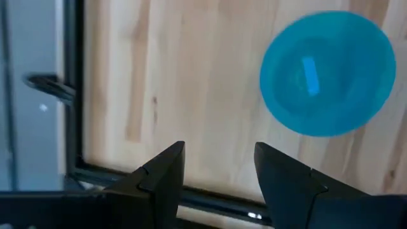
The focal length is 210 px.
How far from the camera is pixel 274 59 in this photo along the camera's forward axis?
0.798ft

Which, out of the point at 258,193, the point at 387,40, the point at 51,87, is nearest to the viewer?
the point at 387,40

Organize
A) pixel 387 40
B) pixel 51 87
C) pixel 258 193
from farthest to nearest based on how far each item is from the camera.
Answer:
pixel 51 87 → pixel 258 193 → pixel 387 40

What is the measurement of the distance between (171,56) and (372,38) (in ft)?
0.75

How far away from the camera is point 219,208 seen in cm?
27.7

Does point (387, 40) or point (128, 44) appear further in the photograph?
point (128, 44)

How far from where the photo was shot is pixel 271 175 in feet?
0.28

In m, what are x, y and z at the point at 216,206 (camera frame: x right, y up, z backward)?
(0.016, -0.122, -0.278)

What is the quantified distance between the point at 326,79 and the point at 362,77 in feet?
0.12

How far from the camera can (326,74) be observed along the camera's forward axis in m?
0.23

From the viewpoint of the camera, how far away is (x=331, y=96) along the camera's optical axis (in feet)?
0.78

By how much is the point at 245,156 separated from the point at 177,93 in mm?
122

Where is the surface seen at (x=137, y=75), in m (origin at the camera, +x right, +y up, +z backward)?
(-0.090, 0.055, -0.280)

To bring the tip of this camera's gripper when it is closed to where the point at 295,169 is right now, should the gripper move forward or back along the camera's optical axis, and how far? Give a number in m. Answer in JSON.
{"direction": "back", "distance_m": 0.036}

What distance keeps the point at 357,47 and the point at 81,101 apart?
36.0 cm

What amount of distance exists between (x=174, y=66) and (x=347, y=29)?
20.3 centimetres

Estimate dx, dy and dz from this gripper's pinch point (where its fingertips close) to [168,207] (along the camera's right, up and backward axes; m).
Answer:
(-0.024, -0.014, 0.034)

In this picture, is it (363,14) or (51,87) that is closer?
(363,14)

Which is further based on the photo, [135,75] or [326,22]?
[135,75]

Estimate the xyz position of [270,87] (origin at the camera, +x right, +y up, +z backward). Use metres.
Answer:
(0.080, 0.035, -0.249)

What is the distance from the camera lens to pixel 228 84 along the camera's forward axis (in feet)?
0.85

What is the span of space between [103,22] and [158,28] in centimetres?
8.0

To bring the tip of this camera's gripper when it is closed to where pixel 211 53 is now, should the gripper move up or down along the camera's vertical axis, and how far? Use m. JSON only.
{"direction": "up", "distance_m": 0.098}

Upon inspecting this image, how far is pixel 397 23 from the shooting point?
0.703 feet

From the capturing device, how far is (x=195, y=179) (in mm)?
289

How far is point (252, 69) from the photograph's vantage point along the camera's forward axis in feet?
0.82

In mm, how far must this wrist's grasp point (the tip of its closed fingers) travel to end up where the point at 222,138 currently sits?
163
